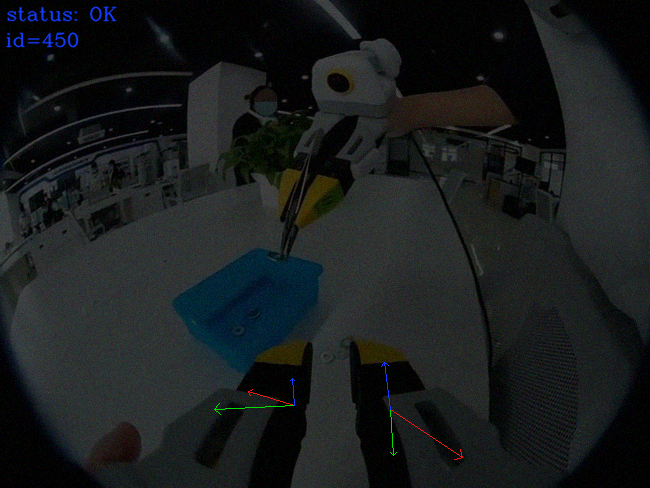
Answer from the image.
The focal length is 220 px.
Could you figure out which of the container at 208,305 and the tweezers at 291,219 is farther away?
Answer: the container
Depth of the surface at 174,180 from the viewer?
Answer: 208.4 centimeters
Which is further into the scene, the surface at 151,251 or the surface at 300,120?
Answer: the surface at 300,120
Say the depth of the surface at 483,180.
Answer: 452.7 centimeters
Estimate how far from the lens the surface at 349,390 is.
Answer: 17.1 centimeters
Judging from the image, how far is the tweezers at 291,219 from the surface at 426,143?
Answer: 604.1 centimeters
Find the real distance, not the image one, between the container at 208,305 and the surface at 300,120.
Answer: 64.7 centimeters
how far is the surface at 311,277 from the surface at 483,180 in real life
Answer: 624.6 centimeters
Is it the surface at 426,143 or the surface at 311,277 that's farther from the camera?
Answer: the surface at 426,143
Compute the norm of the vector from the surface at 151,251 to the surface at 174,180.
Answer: 237.7 centimeters
